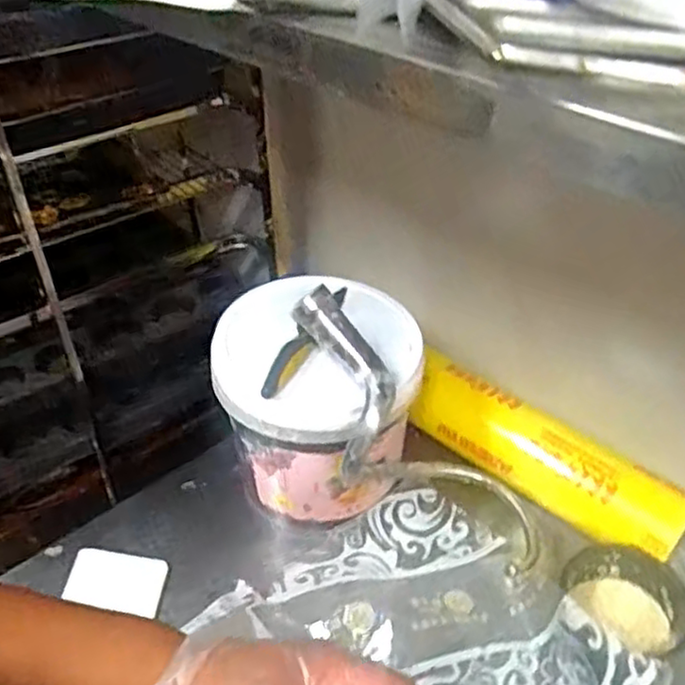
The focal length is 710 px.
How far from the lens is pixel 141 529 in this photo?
2.499 feet

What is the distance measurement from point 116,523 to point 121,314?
0.26 m

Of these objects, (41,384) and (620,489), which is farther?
(41,384)

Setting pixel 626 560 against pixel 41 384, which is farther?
pixel 41 384

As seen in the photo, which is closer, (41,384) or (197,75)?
(197,75)

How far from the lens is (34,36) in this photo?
2.110ft

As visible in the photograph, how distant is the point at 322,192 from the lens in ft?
2.92

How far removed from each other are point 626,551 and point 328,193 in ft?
1.73

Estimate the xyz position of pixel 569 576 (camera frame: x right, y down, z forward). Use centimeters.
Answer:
(21.0, 21.7, 65.3)

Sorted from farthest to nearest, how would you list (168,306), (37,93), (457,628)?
(168,306)
(37,93)
(457,628)

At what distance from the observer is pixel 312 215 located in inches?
36.14

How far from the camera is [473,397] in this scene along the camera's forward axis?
777mm

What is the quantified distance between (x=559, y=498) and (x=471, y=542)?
0.329 ft

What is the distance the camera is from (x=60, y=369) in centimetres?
82.3

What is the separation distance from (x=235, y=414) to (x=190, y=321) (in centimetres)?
31.6

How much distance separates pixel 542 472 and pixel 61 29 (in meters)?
0.62

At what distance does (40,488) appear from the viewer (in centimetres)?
87.8

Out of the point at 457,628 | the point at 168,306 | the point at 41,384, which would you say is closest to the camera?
the point at 457,628

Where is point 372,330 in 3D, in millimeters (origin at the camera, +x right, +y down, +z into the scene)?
(30, -12, 725)

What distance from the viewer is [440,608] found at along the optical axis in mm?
667

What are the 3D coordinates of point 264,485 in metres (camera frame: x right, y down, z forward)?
(-0.078, 0.143, 0.713)

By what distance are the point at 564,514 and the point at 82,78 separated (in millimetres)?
642

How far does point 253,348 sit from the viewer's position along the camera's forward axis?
2.306 ft
